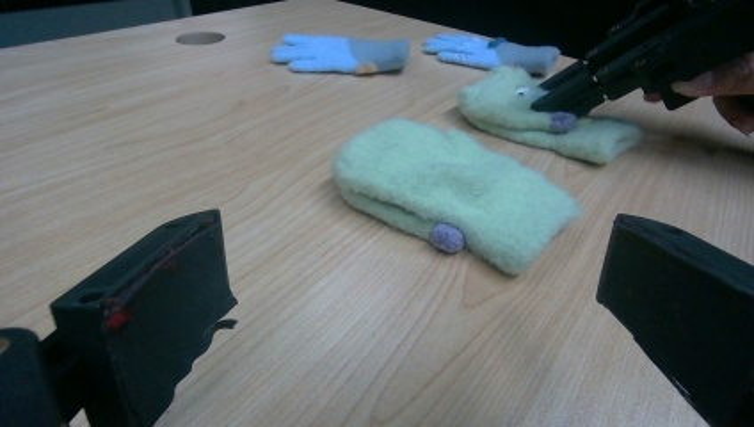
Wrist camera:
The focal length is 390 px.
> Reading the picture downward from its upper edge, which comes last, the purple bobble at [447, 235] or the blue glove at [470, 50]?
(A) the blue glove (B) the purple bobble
(B)
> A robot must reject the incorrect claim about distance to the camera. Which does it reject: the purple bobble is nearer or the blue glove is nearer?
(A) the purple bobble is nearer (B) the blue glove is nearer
(B)
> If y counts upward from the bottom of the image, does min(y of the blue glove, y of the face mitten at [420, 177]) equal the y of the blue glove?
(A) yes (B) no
(B)
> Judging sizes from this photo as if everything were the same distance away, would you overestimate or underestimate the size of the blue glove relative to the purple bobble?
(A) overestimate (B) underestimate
(B)
